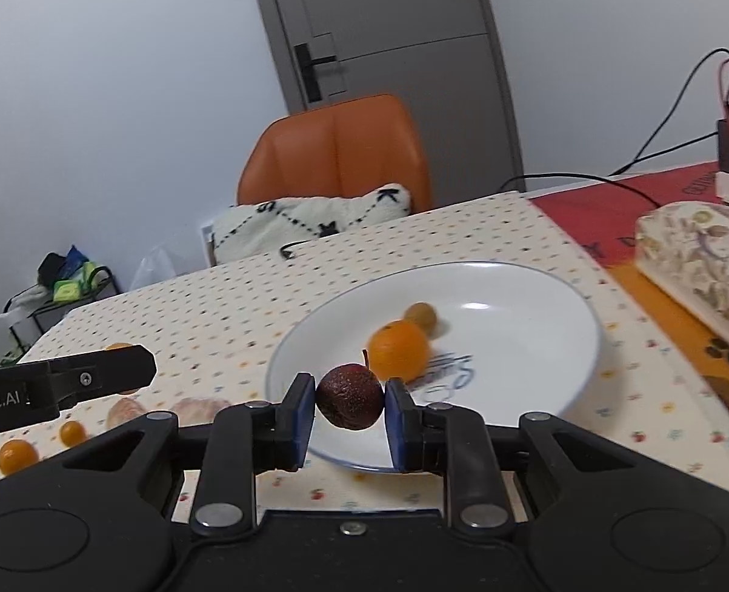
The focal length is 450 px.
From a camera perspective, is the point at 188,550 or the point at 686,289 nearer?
the point at 188,550

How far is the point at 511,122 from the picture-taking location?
1.673 meters

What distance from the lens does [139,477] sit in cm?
6.4

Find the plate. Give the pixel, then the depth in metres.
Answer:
[522,296], 0.305 metres

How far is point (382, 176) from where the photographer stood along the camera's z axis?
3.104 ft

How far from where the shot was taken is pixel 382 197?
87.7 centimetres

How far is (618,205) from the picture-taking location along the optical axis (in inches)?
18.30

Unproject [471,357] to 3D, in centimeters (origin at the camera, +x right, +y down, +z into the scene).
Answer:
(7.1, 4.1, 29.5)

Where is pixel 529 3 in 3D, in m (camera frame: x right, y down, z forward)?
(0.538, -0.925, 1.159)

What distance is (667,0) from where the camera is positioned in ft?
1.939

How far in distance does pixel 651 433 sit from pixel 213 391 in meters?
0.307

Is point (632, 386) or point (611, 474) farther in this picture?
point (632, 386)

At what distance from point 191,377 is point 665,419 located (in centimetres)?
35.3

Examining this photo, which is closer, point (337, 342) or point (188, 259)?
point (337, 342)

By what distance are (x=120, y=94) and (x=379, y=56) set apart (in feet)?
3.475

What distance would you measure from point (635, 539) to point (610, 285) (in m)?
0.319

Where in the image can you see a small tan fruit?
(422,317)

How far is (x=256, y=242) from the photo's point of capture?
3.084 ft

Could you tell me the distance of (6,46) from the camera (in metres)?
1.332
